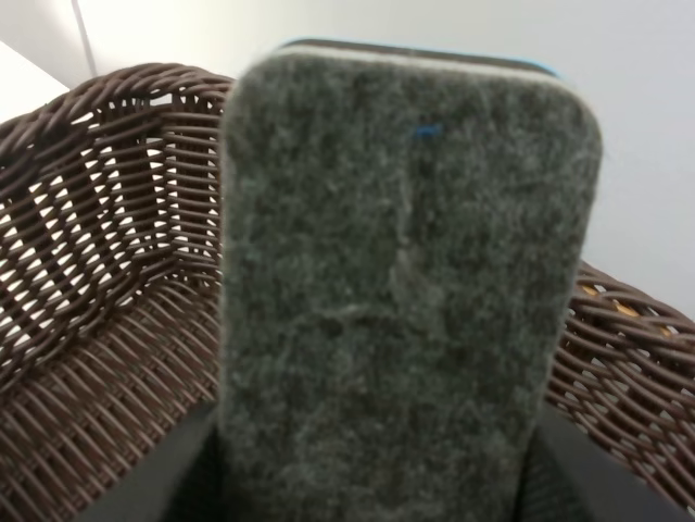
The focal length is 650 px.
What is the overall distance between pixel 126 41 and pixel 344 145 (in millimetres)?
424

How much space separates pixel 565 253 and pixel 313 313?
31 mm

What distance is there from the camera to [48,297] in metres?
0.241

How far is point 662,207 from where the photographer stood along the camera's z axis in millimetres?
286

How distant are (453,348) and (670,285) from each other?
26.6 cm

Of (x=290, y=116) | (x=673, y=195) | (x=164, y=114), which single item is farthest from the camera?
(x=673, y=195)

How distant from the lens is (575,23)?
0.265m

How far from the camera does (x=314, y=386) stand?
3.28 inches

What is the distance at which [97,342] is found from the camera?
0.255m

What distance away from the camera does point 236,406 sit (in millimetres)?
85

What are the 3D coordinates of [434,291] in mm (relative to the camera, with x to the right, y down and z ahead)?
(11, 3, 78)

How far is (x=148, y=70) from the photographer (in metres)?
0.234

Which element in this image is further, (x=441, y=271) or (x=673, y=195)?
(x=673, y=195)

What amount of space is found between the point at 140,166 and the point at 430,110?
19.6 centimetres

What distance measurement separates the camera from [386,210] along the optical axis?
0.075m

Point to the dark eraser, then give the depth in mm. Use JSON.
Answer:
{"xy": [406, 284], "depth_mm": 78}

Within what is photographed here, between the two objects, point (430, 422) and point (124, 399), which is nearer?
point (430, 422)

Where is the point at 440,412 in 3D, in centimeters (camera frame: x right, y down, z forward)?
(1.2, 1.9, 8.5)
